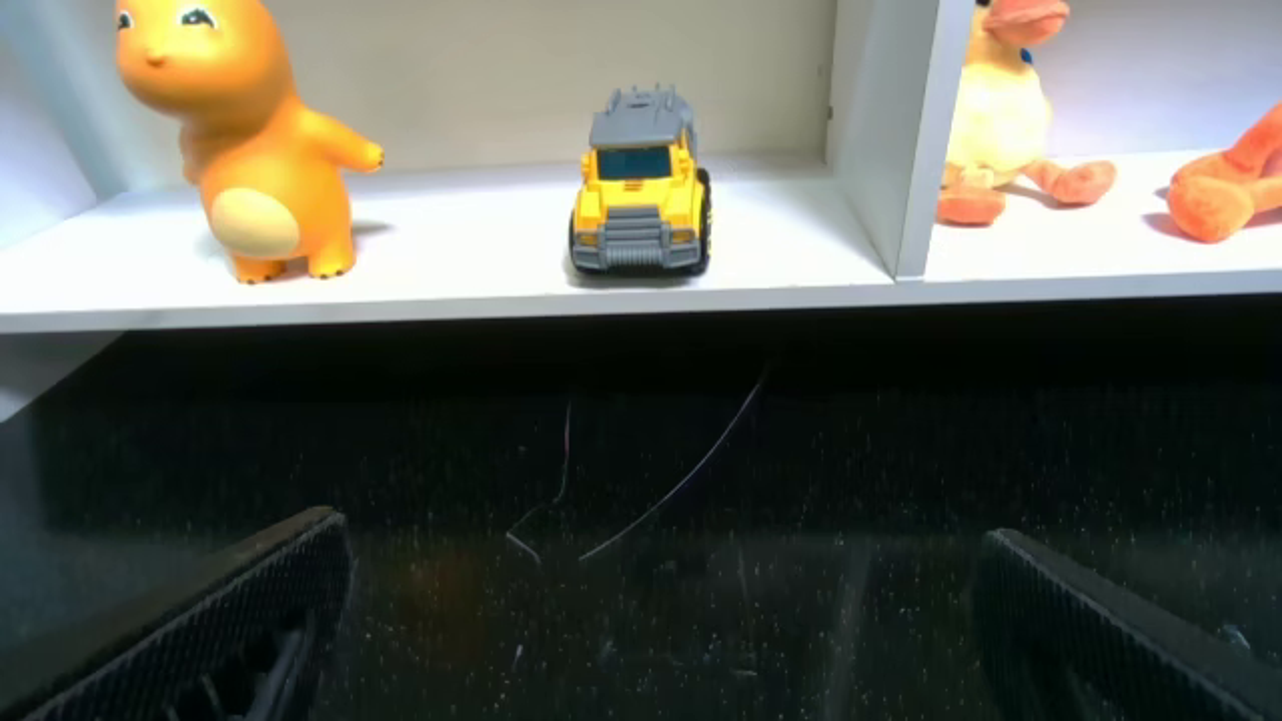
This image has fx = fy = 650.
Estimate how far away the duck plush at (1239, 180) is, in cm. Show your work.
Real size ≈ 3.0 cm
Edge pixels: (1221, 152), (1259, 211)
Apparent size = sqrt((1259 - 1221)^2 + (211 - 152)^2) = 70 px
Distance from the camera = focal length * real size / apparent size = 650 * 3.0 / 70 = 27.9 cm
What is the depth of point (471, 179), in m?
0.44
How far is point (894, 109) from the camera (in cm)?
27.6
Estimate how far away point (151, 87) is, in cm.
25.6
